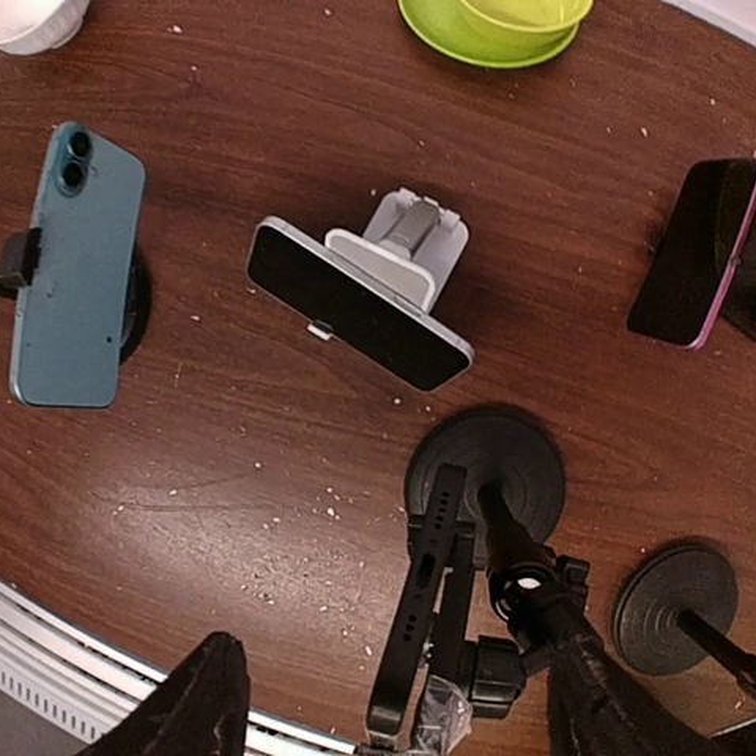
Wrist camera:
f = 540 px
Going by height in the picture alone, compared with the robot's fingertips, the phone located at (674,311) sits higher.
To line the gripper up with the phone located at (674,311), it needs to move 18.3 cm to the right.
